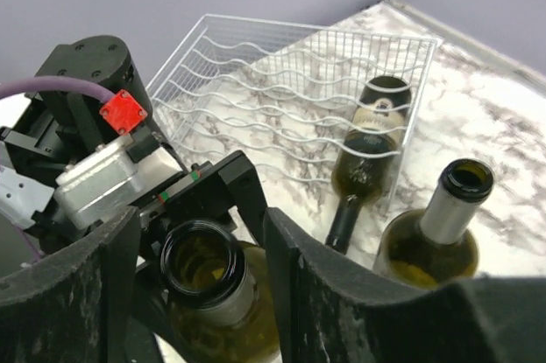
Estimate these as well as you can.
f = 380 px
teleop check: sideways distance from claw to the wine bottle at (358, 172)?
19.3 centimeters to the right
Teleop check — nudging the hand 50 centimeters forward, would it still be short of the wine bottle at (358, 172)? (yes/no)
no
